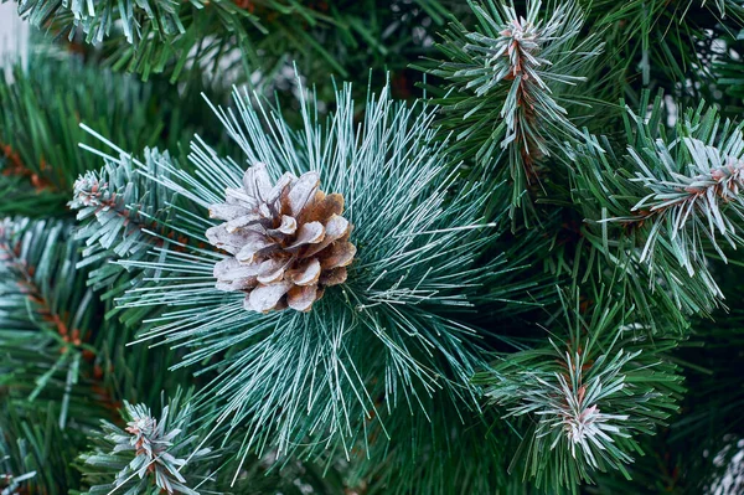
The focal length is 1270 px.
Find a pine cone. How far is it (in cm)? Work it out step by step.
Position in the image: (280, 241)
Edge pixels: (232, 189), (324, 289)
Apparent size = sqrt((324 - 232)**2 + (289 - 189)**2) = 136 px
Physical size ~ 4.6 cm
Distance = focal length * physical size / apparent size = 1270 * 4.6 / 136 = 43.0 cm
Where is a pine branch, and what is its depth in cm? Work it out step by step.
Position in the image: (349, 314)
Edge pixels: (222, 429), (430, 109)
Apparent size = sqrt((430 - 222)**2 + (429 - 109)**2) = 382 px
Physical size ~ 14.0 cm
Distance = focal length * physical size / apparent size = 1270 * 14.0 / 382 = 46.5 cm
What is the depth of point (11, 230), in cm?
55.9
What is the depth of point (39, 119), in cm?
56.2
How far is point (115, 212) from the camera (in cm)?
47.0
